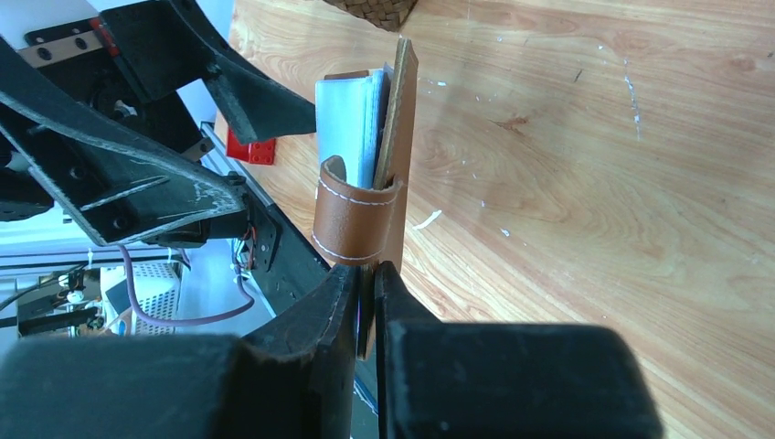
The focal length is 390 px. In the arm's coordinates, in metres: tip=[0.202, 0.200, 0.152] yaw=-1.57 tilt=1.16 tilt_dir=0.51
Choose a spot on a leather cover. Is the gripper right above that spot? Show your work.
Leather cover: pixel (359, 214)
Spot straight below the gripper: (544, 252)
Gap right in the image ≈ 0.030 m (measured parallel to the ground, though from here the point appears left of the landing spot)
Gap up in the image ≈ 0.017 m
Image right, in the arm's axes = (cos(yaw), sin(yaw)) = (cos(-1.57), sin(-1.57)) = (0.001, -1.000)
Image up, in the arm's axes = (-sin(yaw), cos(yaw)) = (1.000, 0.001)
Move = gap right * image right + gap up * image up = 0.030 * (0.001, -1.000) + 0.017 * (1.000, 0.001) = (0.017, -0.030) m
Goal = tip + move = (0.202, 0.200) + (0.017, -0.030) = (0.219, 0.170) m
Distance to move = sqrt(0.017^2 + (-0.030)^2) = 0.034 m
Lined up (within 0.02 m)? 0.034 >= 0.02, so no
